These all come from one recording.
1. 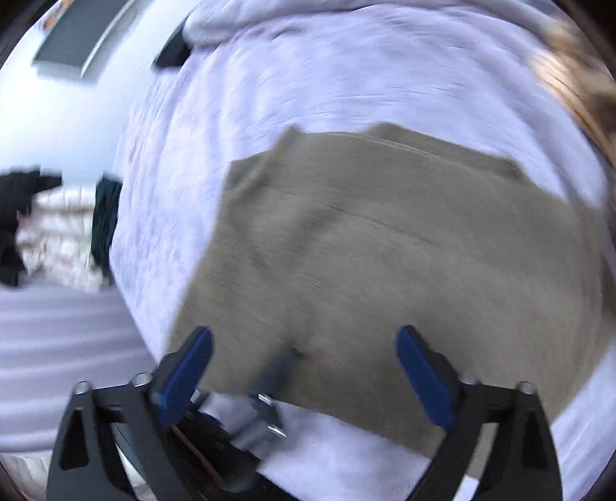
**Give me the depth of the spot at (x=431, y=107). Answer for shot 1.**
18.6 cm

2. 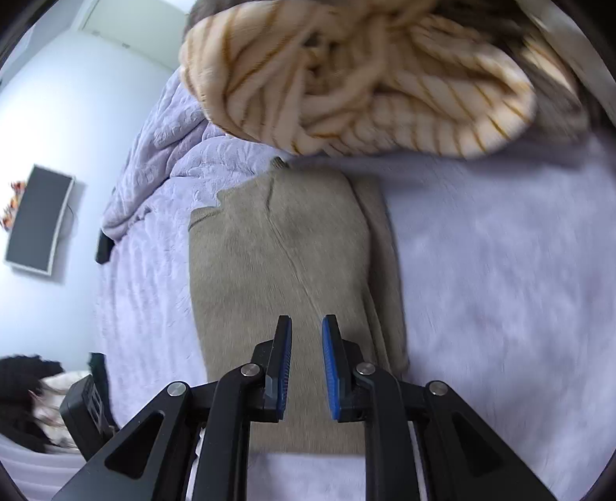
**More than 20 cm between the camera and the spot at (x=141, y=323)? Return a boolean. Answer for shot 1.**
true

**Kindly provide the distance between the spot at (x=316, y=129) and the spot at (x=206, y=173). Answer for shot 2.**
28.0 cm

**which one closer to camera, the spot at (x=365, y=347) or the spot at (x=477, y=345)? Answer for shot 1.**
the spot at (x=477, y=345)

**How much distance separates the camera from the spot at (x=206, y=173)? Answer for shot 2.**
38.0 cm

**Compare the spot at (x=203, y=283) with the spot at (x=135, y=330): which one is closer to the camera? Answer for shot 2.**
the spot at (x=203, y=283)

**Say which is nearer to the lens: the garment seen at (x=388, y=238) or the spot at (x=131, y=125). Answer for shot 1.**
the garment seen at (x=388, y=238)

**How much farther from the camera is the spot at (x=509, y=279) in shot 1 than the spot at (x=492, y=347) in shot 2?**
2.1 cm

